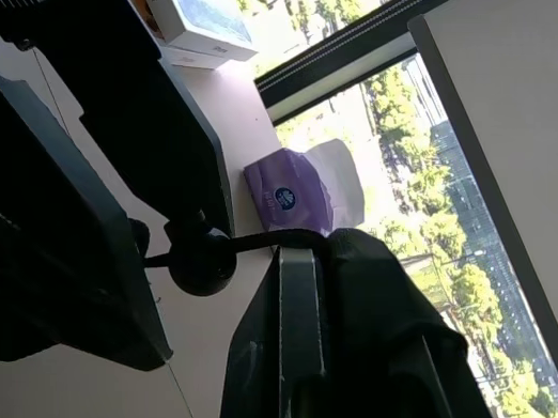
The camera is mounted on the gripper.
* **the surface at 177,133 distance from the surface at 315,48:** 812 millimetres
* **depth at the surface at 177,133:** 120 millimetres
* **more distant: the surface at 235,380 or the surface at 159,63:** The surface at 159,63
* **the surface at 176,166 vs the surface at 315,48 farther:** The surface at 315,48
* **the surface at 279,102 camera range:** 873 millimetres
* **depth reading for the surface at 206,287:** 119 millimetres
